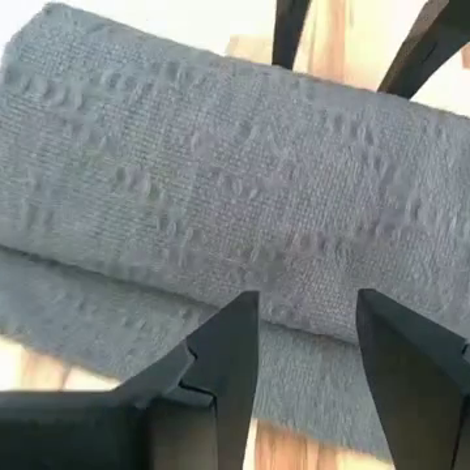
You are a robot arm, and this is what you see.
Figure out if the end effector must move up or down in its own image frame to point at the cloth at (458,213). up
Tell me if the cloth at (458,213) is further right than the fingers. yes
